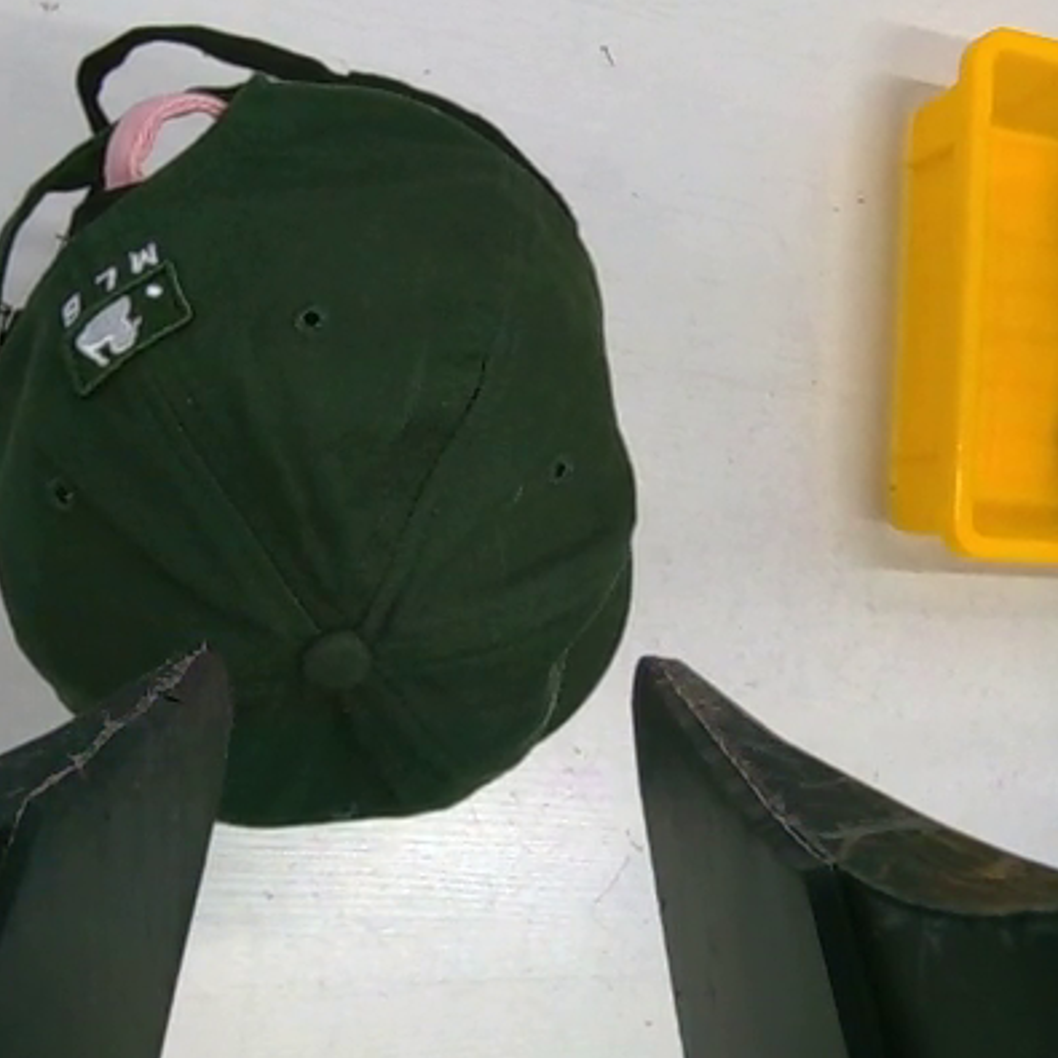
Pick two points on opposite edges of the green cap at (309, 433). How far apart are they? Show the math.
Physical size ≈ 18.2 cm
Opposite edges: (244, 826), (369, 76)
Apparent size = √((369 - 244)² + (826 - 76)²) = 760 px
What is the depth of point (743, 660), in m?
0.52
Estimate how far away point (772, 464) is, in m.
0.52
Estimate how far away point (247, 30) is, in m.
0.45
